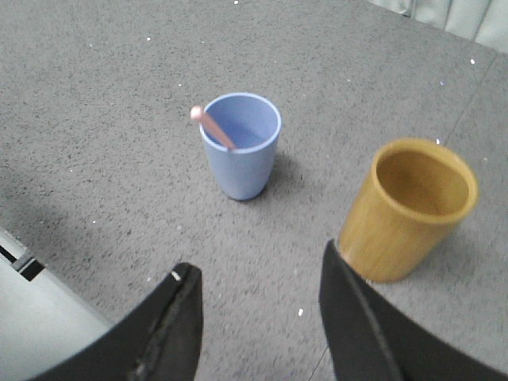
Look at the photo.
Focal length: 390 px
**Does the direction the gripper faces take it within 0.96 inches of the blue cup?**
yes

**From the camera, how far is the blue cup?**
about 16.3 inches

